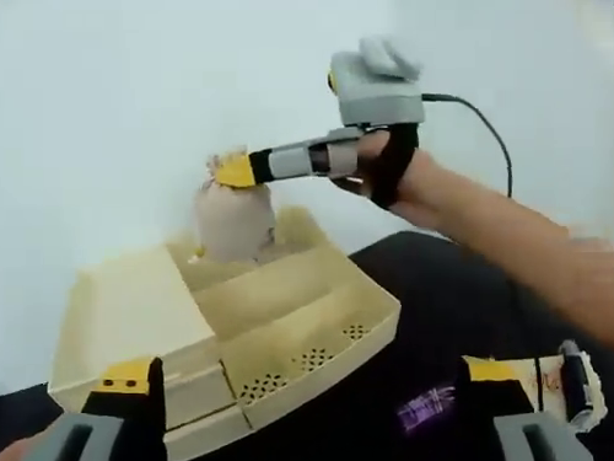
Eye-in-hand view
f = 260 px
**Question:** Determine whether pixel column 230, row 189 is positioned farther from the camera than pixel column 362, row 320.
**Answer:** No

**Question:** How long would a straight line from pixel column 230, row 189 to pixel column 303, row 58 be?
**Answer:** 12.1 inches

**Question:** Say the depth of pixel column 421, row 166.
**Answer:** 7.4 inches

